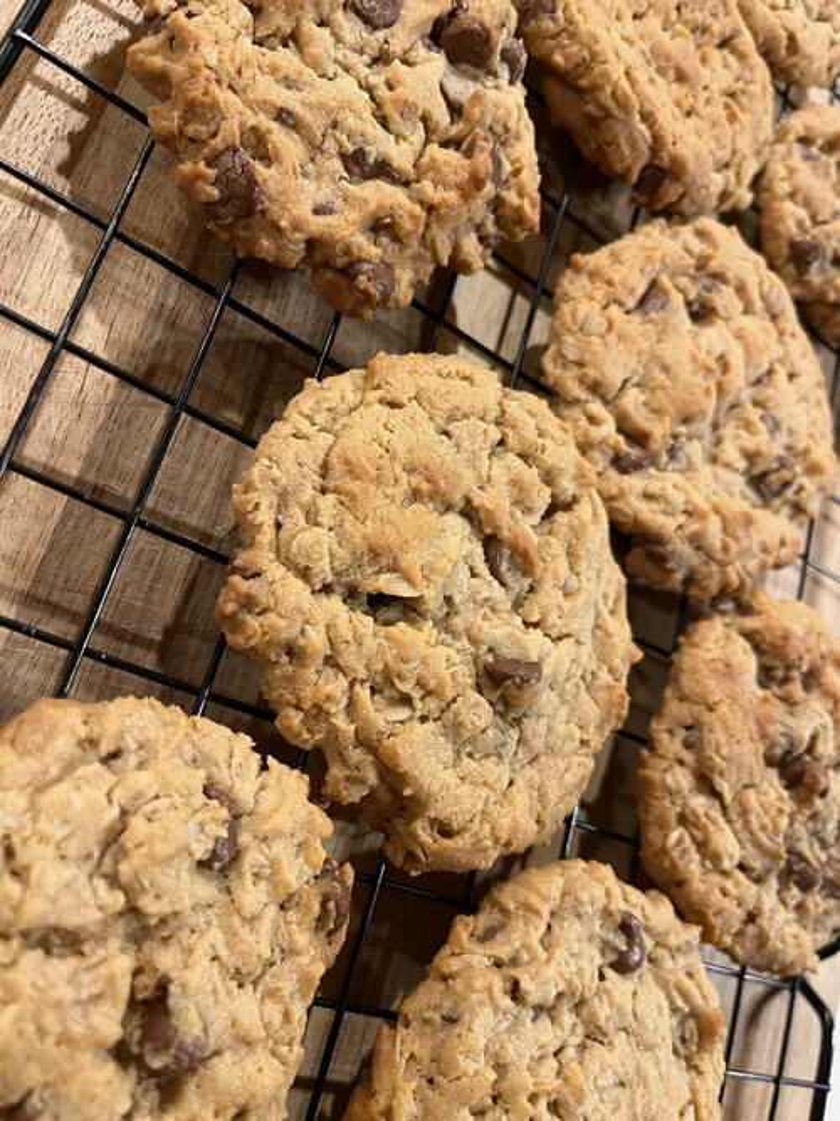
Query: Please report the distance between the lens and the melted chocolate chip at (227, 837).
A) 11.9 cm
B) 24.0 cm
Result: B
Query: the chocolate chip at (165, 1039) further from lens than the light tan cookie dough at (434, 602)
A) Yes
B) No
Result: B
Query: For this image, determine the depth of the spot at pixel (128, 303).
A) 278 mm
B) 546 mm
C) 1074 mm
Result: A
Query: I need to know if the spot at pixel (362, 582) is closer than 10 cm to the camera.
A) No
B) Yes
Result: A
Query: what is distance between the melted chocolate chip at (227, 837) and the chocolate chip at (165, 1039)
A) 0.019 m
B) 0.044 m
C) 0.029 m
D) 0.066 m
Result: C
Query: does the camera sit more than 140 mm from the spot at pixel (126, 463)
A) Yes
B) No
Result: A
